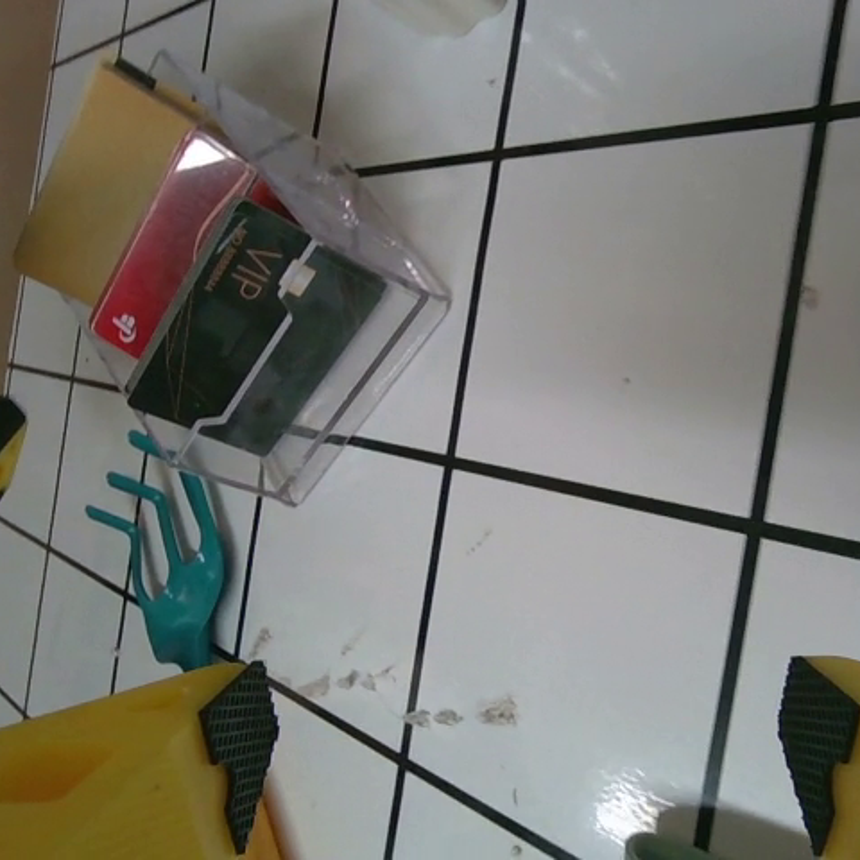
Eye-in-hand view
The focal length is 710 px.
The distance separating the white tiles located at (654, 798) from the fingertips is 0.11m.
